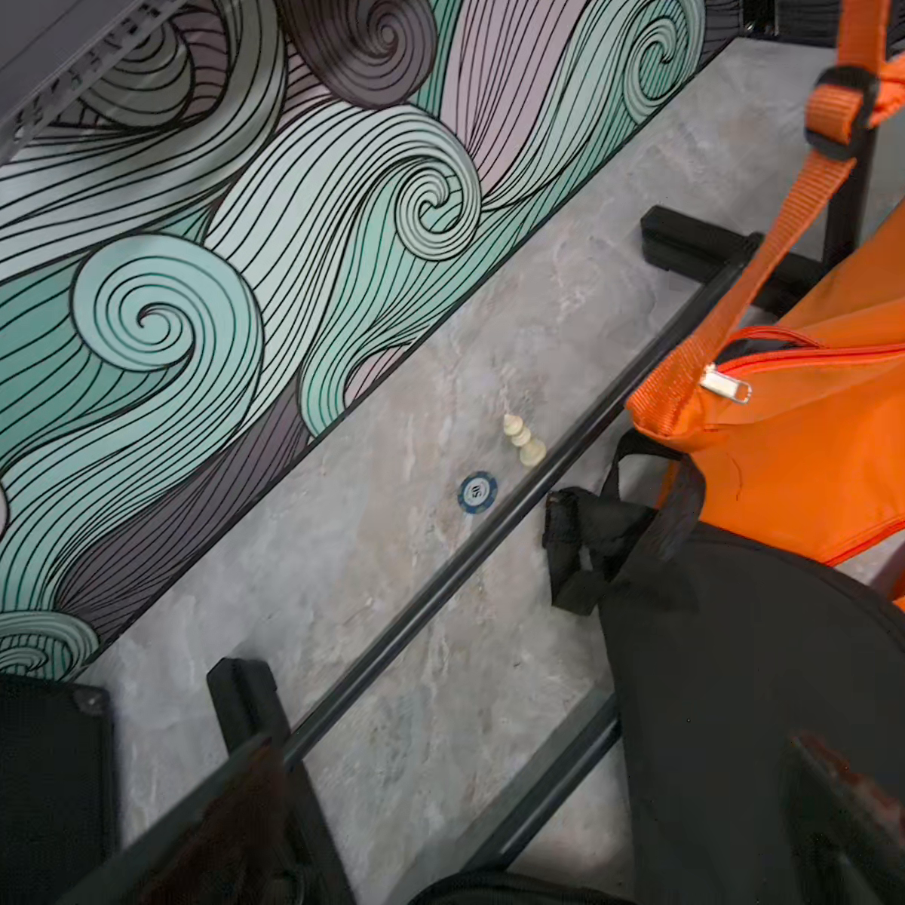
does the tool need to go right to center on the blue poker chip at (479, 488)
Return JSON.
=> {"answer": false}
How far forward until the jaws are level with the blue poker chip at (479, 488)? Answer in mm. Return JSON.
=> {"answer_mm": 351}
